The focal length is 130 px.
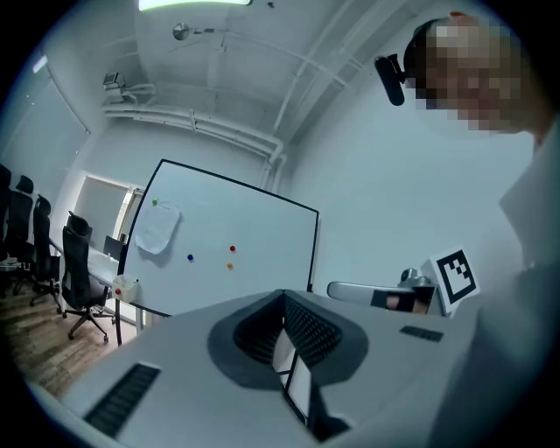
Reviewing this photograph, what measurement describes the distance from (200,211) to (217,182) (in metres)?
0.213

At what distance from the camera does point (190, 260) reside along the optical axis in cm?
63.4

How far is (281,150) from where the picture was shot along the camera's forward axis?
1747mm

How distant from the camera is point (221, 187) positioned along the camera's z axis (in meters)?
0.777

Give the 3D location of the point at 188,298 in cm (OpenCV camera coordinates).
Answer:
(-50.7, 40.5, 58.6)

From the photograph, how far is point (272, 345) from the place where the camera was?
0.082 m

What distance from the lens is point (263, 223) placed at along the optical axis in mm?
853

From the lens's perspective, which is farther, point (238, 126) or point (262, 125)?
point (262, 125)

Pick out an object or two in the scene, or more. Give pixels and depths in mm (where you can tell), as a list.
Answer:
- small white holder [128, 287]
- orange magnet [229, 265]: 719 mm
- whiteboard [262, 218]: 858 mm
- green magnet [155, 202]
- blue magnet [190, 257]: 637 mm

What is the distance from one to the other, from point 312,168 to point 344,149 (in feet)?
1.692

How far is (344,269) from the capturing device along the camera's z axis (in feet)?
2.463

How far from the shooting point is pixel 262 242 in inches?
32.62

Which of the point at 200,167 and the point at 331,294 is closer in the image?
the point at 331,294

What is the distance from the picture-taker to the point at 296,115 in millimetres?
1676

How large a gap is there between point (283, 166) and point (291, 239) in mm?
1655

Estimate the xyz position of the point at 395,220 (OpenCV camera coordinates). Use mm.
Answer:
(567, -27, 535)

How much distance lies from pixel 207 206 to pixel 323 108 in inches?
85.87

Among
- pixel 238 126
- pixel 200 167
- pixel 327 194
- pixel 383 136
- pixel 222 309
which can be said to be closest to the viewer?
pixel 222 309
